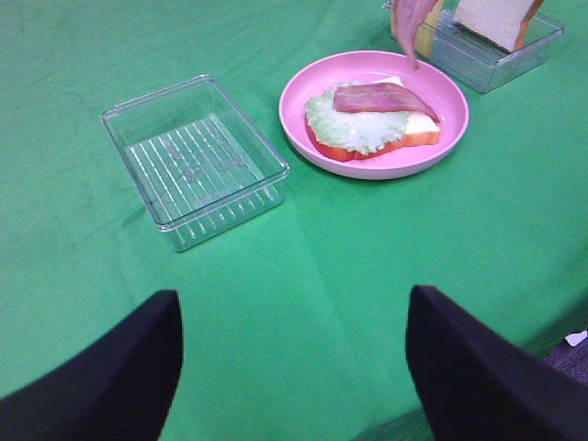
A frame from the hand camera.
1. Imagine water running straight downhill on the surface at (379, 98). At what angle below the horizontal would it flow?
9 deg.
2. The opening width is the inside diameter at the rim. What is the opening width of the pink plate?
20 centimetres.
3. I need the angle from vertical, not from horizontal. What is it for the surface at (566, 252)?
90 deg.
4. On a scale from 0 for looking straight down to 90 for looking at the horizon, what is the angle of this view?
38 deg.
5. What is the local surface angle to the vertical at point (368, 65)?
36 deg.
